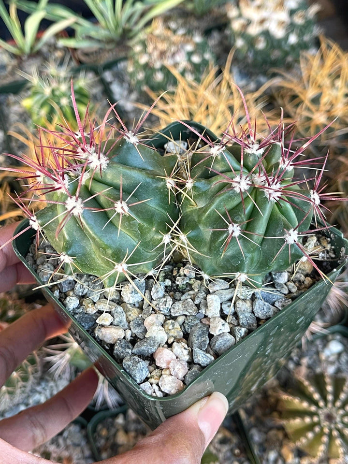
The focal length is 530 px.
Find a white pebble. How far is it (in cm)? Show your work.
Location: (109, 334)
Opposite edges: (94, 332), (124, 334)
Span in pixels = √((124 - 94)² + (334 - 332)²) = 30 px
Real span ≈ 1.3 cm
Distance = focal length × real span / span in pixels = 530 × 1.3 / 30 = 23.0 cm
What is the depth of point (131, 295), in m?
0.241
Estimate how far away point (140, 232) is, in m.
0.221
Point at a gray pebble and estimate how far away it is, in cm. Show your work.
Location: (268, 296)
Opposite edges: (255, 295), (283, 297)
Span in pixels = √((283 - 255)² + (297 - 295)²) = 28 px
Real span ≈ 1.2 cm
Distance = focal length × real span / span in pixels = 530 × 1.2 / 28 = 22.7 cm
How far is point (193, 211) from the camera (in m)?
0.226
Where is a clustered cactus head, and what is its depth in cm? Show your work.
Location: (167, 53)
Opposite edges: (127, 69), (207, 42)
Span in pixels = √((207 - 127)² + (69 - 42)²) = 84 px
Real span ≈ 6.1 cm
Distance = focal length × real span / span in pixels = 530 × 6.1 / 84 = 38.5 cm
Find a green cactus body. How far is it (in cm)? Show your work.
Location: (118, 217)
Opposite edges: (65, 269), (171, 156)
Span in pixels = √((171 - 65)² + (269 - 156)²) = 155 px
Real span ≈ 6.4 cm
Distance = focal length × real span / span in pixels = 530 × 6.4 / 155 = 21.9 cm
